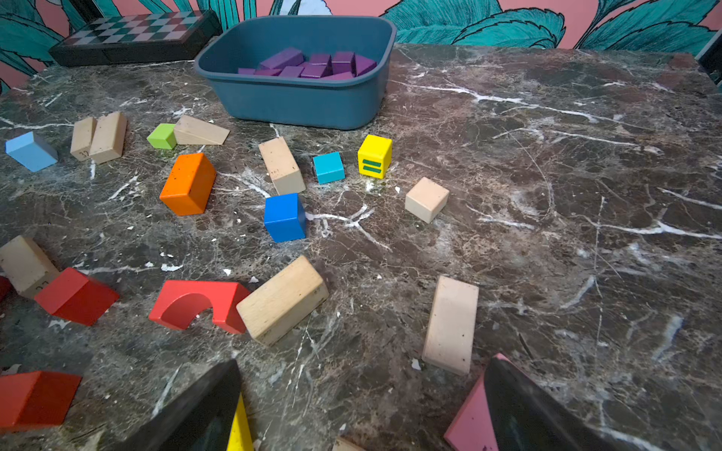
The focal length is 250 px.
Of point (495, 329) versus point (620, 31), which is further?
point (620, 31)

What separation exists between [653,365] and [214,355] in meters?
0.31

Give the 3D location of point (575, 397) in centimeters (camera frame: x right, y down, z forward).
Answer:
(14.2, 10.0, 16.4)

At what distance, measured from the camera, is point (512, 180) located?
0.26 meters

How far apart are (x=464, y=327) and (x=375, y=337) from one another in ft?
0.21

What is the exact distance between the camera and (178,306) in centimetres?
19.3

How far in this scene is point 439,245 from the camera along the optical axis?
230mm

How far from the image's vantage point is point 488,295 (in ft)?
0.67

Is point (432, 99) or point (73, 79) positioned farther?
point (73, 79)

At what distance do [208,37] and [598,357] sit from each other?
0.73 metres

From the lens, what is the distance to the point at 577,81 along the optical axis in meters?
0.35

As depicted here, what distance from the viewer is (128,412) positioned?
0.586 feet

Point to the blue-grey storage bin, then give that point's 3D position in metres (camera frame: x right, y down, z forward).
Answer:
(304, 102), at (-0.063, -0.144, 0.300)

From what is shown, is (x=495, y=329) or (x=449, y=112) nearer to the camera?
(x=495, y=329)

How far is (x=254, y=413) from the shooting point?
17.3cm

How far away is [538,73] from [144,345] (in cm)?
55.1

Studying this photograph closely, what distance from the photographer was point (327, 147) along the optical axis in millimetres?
315

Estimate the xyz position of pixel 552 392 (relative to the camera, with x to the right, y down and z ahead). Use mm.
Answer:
(129, 98, 166)
